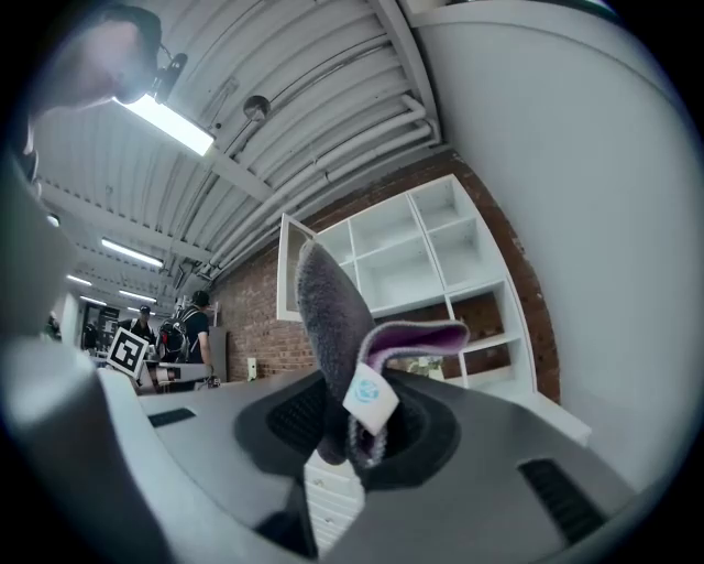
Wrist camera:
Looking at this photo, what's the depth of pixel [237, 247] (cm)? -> The depth is 204.1 centimeters.
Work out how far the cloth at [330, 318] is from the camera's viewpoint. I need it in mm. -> Depth: 98 millimeters.
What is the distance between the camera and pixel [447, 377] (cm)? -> Around 82.6 centimeters.
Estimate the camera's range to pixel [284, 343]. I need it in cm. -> 151.4 centimeters.
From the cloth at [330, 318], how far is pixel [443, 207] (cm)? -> Approximately 125.1 centimeters.
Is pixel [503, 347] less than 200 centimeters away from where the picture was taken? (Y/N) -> Y
